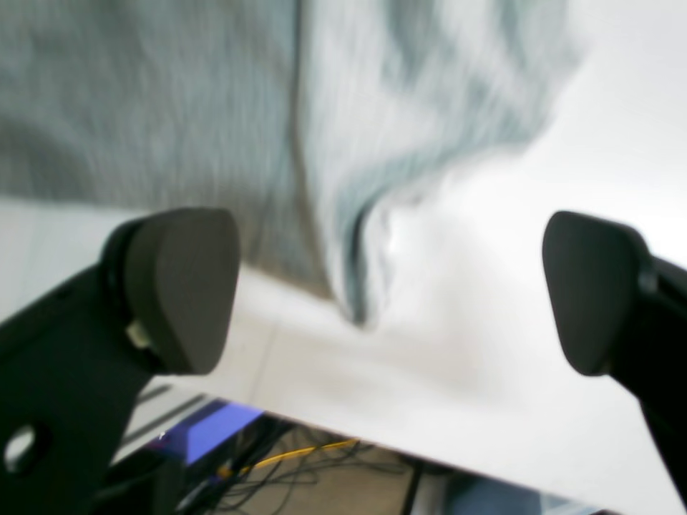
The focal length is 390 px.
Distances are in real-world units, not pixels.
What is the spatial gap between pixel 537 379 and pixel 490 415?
29 mm

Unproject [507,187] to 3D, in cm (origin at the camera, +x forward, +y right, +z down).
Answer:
(16.9, 7.4, -3.2)

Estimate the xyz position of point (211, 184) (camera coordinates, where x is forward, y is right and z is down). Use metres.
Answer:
(0.222, -0.071, -0.040)

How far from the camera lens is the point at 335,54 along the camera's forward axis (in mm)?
194

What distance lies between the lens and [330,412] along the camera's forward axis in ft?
0.689

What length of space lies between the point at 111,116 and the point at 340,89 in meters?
0.141

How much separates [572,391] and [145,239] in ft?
0.592

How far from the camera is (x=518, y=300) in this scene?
0.169 meters

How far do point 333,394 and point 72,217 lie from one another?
0.193 m

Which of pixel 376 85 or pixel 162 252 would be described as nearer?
pixel 162 252

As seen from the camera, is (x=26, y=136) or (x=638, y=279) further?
(x=26, y=136)

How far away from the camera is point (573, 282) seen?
73mm

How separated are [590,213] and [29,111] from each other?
0.324 meters

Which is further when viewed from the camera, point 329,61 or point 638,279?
point 329,61

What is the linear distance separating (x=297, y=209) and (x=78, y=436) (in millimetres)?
151

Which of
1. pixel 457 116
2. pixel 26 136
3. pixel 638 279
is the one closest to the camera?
pixel 638 279

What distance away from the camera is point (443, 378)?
0.611ft

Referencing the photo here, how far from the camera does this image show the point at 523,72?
0.164m

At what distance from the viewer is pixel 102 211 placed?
0.250m

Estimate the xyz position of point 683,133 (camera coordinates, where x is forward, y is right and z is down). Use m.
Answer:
(0.144, 0.138, -0.051)

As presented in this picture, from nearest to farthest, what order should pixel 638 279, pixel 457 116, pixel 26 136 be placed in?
pixel 638 279
pixel 457 116
pixel 26 136

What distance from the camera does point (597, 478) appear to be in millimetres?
168

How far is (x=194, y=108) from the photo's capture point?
224 mm
